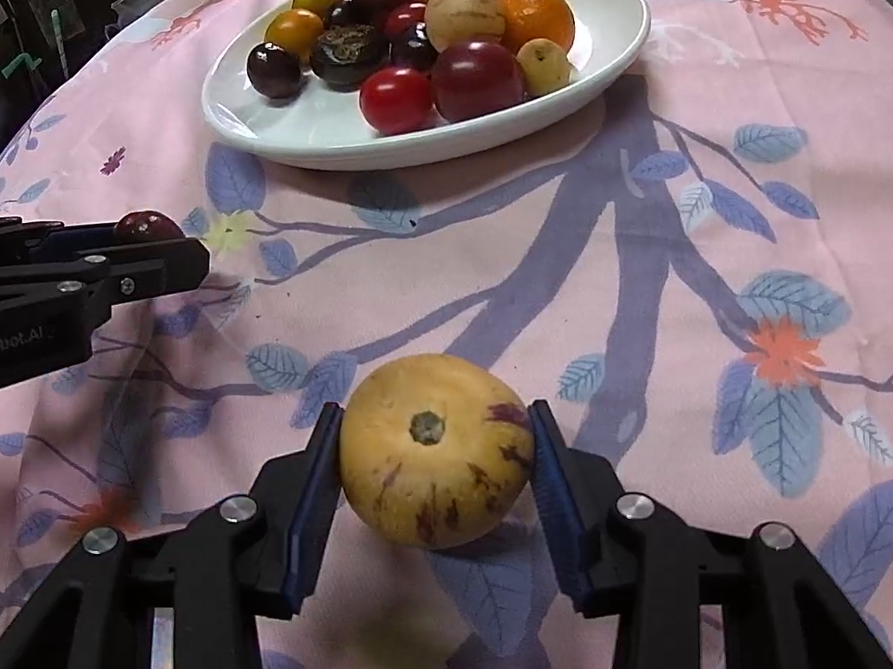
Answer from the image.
[request] In terms of the image's left and right, which way does the dark red fruit at (478, 80) go to reach the white plate at (318, 130)?
A. right
B. left
[reply] B
[request] Is the speckled yellow fruit at (434, 437) over 99 mm wide?
A. No
B. Yes
[reply] A
[request] Choose farther or closer: relative to the camera, which way must the dark red fruit at (478, 80) move to reach the speckled yellow fruit at (434, 437)?
A. closer
B. farther
[reply] A
[request] Toward the white plate at (318, 130), how far does the speckled yellow fruit at (434, 437) need to go in each camera direction: left/right, up/down, forward/back?
A. left 60 mm, then up 112 mm, then forward 136 mm
B. right 60 mm, then up 112 mm, then forward 136 mm
C. left 60 mm, then down 112 mm, then forward 136 mm
D. right 60 mm, then down 112 mm, then forward 136 mm
[reply] A
[request] To be placed on the dark red fruit at (478, 80), does the speckled yellow fruit at (434, 437) have to go down or up in the frame?
A. down
B. up
[reply] B
